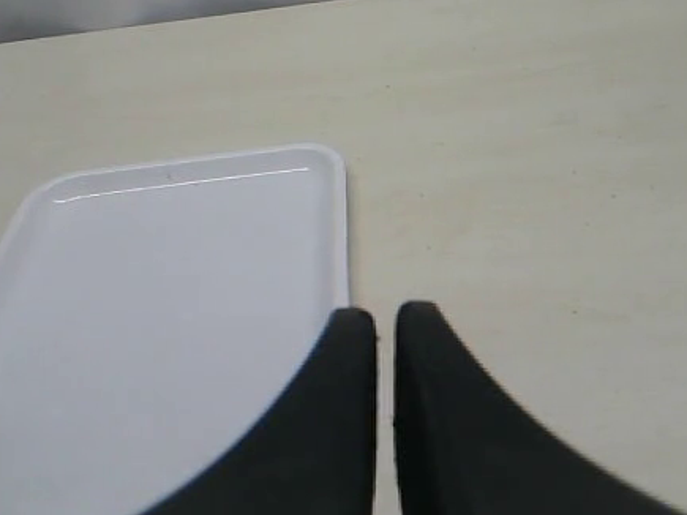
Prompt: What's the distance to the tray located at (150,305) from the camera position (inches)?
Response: 15.9

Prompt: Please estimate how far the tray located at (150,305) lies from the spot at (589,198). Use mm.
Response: 237

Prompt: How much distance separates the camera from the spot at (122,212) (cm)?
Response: 46.9

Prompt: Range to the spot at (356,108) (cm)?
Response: 51.9

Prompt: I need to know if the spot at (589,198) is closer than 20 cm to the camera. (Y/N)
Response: N

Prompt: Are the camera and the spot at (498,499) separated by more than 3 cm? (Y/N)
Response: Y

